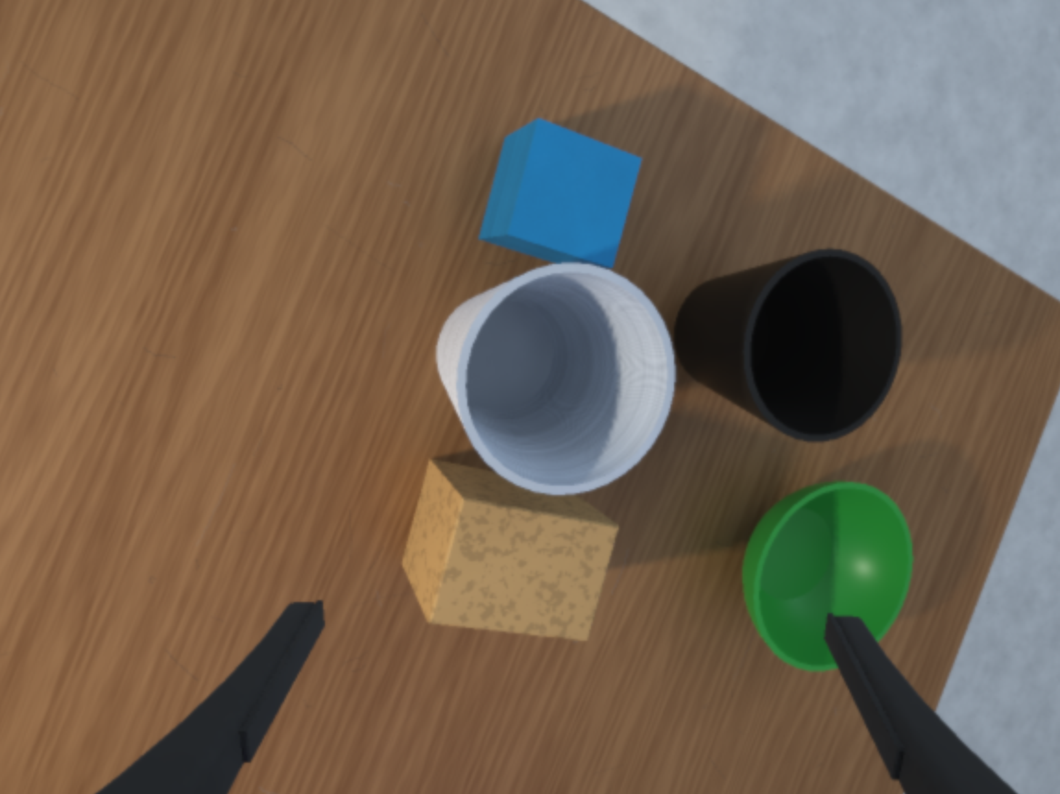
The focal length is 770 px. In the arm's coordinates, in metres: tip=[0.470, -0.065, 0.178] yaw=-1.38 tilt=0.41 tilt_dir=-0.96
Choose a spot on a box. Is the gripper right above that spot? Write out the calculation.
Box: at (506, 554)
Spot straight below the gripper: (408, 429)
Error right in the image ≈ 0.026 m
Error up in the image ≈ -0.037 m
Image right, in the arm's axes = (cos(yaw), sin(yaw)) = (cos(-1.38), sin(-1.38)) = (0.190, -0.982)
Image up, in the arm's axes = (-sin(yaw), cos(yaw)) = (0.982, 0.190)
Move = error right × image right + error up × image up = 0.026 × (0.190, -0.982) + (-0.037) × (0.982, 0.190) = (-0.031, -0.033) m
New position = tip + move = (0.470, -0.065) + (-0.031, -0.033) = (0.439, -0.098) m
Distance to move = √((-0.031)² + (-0.033)²) = 0.045 m
Lined up (within 0.02 m)? 0.045 ≥ 0.02, so no
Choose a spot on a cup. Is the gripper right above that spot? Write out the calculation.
Cup: at (560, 375)
Spot straight below the gripper: (408, 429)
Error right in the image ≈ 0.064 m
Error up in the image ≈ 0.023 m
Image right, in the arm's axes = (cos(yaw), sin(yaw)) = (cos(-1.38), sin(-1.38)) = (0.190, -0.982)
Image up, in the arm's axes = (-sin(yaw), cos(yaw)) = (0.982, 0.190)
Move = error right × image right + error up × image up = 0.064 × (0.190, -0.982) + 0.023 × (0.982, 0.190) = (0.035, -0.058) m
New position = tip + move = (0.470, -0.065) + (0.035, -0.058) = (0.505, -0.123) m
Distance to move = √(0.035² + (-0.058)²) = 0.068 m
Lined up (within 0.02 m)? 0.068 ≥ 0.02, so no
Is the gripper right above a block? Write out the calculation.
Block: at (560, 196)
Spot straight below the gripper: (408, 429)
Error right in the image ≈ 0.051 m
Error up in the image ≈ 0.097 m
Image right, in the arm's axes = (cos(yaw), sin(yaw)) = (cos(-1.38), sin(-1.38)) = (0.190, -0.982)
Image up, in the arm's axes = (-sin(yaw), cos(yaw)) = (0.982, 0.190)
Move = error right × image right + error up × image up = 0.051 × (0.190, -0.982) + 0.097 × (0.982, 0.190) = (0.105, -0.032) m
New position = tip + move = (0.470, -0.065) + (0.105, -0.032) = (0.575, -0.097) m
Distance to move = √(0.105² + (-0.032)²) = 0.110 m
Lined up (within 0.02 m)? 0.110 ≥ 0.02, so no
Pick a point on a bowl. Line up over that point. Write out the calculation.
Bowl: at (826, 567)
Spot straight below the gripper: (408, 429)
Error right in the image ≈ 0.224 m
Error up in the image ≈ -0.088 m
Image right, in the arm's axes = (cos(yaw), sin(yaw)) = (cos(-1.38), sin(-1.38)) = (0.190, -0.982)
Image up, in the arm's axes = (-sin(yaw), cos(yaw)) = (0.982, 0.190)
Move = error right × image right + error up × image up = 0.224 × (0.190, -0.982) + (-0.088) × (0.982, 0.190) = (-0.044, -0.237) m
New position = tip + move = (0.470, -0.065) + (-0.044, -0.237) = (0.426, -0.302) m
Distance to move = √((-0.044)² + (-0.237)²) = 0.241 m
Lined up already (within 0.02 m)? 0.241 ≥ 0.02, so no
